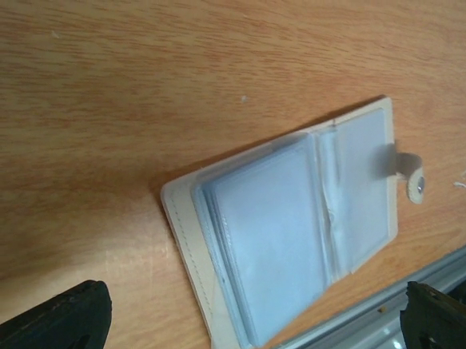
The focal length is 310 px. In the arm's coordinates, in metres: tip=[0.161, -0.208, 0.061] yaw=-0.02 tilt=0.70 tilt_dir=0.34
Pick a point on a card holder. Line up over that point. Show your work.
Card holder: at (283, 217)
Where the gripper would land: (185, 248)
Offset right in the picture ≈ 0.051 m
Offset up in the picture ≈ 0.006 m
Picture right, in the arm's axes = (cos(yaw), sin(yaw)) = (cos(-0.02), sin(-0.02)) = (1.000, -0.020)
Picture up, in the arm's axes = (-sin(yaw), cos(yaw)) = (0.020, 1.000)
Move = offset right × picture right + offset up × picture up = 0.051 × (1.000, -0.020) + 0.006 × (0.020, 1.000) = (0.051, 0.005) m
Goal = tip + move = (0.161, -0.208) + (0.051, 0.005) = (0.212, -0.203) m
Length of the move = √(0.051² + 0.005²) = 0.051 m
Lined up already (within 0.02 m)? 0.051 ≥ 0.02, so no
